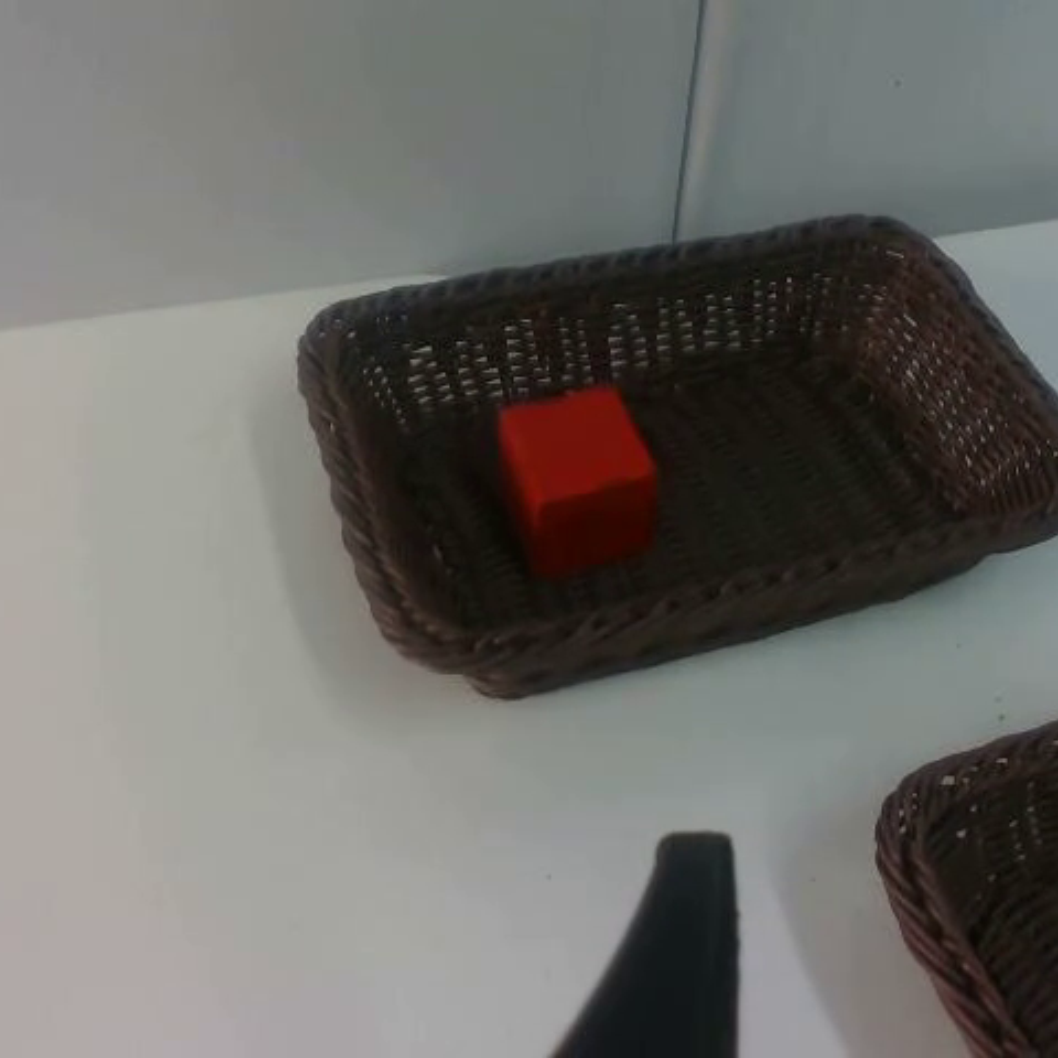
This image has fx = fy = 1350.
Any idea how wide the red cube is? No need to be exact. 59 millimetres.
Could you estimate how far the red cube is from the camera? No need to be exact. 512 millimetres.
